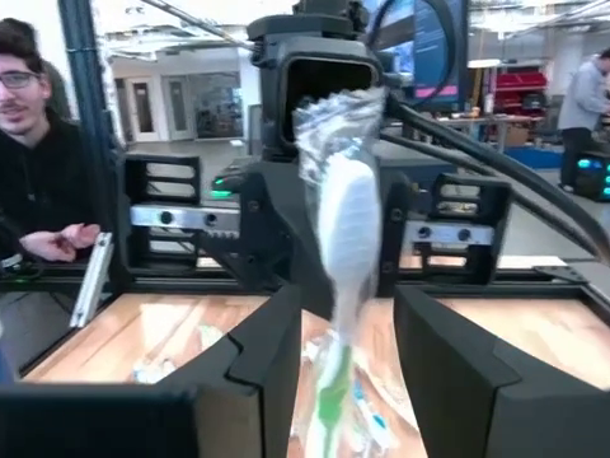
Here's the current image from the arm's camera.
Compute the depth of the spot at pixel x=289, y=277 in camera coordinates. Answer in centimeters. Around 17.1 centimeters.
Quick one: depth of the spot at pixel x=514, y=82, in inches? Roughly 199.4 inches from the viewpoint.
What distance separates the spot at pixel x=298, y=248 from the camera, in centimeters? Its depth is about 15.1 centimeters.
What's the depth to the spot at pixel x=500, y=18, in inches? Around 192.3 inches.
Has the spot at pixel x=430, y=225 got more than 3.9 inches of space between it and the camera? yes
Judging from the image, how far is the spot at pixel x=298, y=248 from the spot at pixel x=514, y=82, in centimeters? 584.8 centimeters
